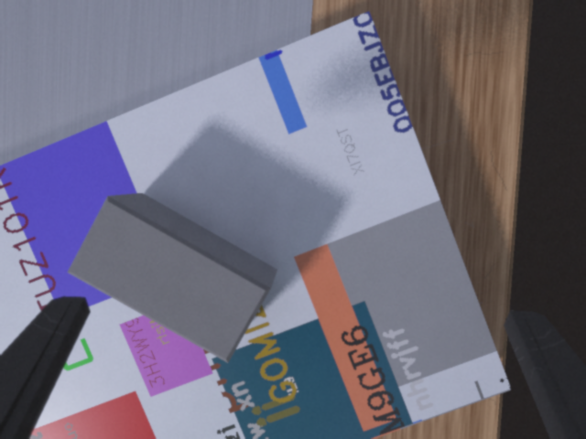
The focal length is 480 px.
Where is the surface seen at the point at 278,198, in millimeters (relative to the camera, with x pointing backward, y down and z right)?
(-153, -7, -5)

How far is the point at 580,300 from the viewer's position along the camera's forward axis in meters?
0.437

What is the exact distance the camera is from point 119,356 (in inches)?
6.27

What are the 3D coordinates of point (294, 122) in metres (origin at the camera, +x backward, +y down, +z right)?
(-0.151, -0.031, 0.000)

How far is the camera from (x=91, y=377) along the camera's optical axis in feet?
0.526

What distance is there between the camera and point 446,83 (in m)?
0.167

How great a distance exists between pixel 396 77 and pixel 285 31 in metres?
0.042

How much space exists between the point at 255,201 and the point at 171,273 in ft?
0.128

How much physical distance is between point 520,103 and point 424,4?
0.048 metres

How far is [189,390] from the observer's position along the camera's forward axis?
16.0 centimetres

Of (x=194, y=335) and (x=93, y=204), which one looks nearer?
(x=194, y=335)

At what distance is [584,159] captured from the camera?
1.437ft

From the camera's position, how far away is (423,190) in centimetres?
15.1

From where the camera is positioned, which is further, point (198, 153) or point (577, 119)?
point (577, 119)

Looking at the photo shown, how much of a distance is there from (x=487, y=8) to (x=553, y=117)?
39.2 cm

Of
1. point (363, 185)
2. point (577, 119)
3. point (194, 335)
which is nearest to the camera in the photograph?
point (194, 335)

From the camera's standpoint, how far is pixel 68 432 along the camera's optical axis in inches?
6.39
